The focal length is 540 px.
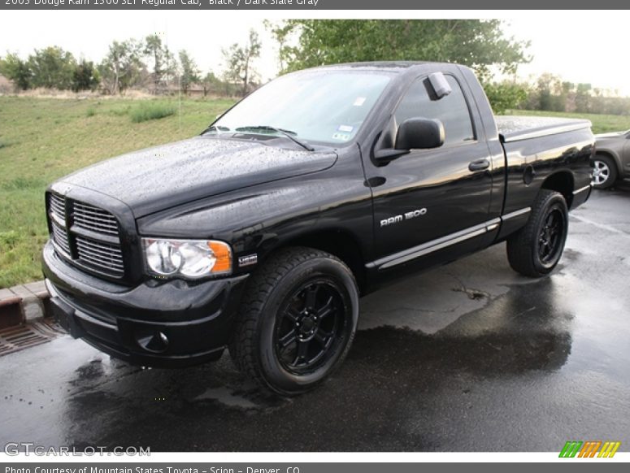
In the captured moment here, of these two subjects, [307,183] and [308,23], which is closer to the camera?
[307,183]

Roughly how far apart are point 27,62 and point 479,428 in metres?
39.1

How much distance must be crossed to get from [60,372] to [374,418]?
2033 millimetres

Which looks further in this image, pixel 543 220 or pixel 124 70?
pixel 124 70

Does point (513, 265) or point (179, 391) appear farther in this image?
point (513, 265)

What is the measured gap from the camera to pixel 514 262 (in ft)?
16.7

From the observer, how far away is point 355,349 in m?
3.79

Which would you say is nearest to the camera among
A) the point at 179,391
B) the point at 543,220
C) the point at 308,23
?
the point at 179,391

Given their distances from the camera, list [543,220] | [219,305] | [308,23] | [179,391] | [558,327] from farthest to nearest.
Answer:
[308,23] > [543,220] > [558,327] > [179,391] > [219,305]

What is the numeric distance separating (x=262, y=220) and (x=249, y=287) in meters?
0.36

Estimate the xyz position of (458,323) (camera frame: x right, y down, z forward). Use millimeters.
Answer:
(1109, 677, 4183)

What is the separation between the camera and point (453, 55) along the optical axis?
9568 millimetres

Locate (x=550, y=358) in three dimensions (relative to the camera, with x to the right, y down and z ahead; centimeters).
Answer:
(160, 82, 366)

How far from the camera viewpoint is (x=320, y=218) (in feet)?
9.92

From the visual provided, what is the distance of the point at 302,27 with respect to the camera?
10378mm

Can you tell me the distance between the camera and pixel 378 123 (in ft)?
11.2

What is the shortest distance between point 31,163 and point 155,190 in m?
16.1

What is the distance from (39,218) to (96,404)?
4.16 meters

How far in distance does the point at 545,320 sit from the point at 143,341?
309 centimetres

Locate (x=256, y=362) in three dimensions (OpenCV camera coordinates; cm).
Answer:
(-31, 67, 287)

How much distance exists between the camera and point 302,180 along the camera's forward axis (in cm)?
303

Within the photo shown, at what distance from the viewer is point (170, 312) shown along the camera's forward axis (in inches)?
102

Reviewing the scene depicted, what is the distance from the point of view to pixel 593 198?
9.36 m
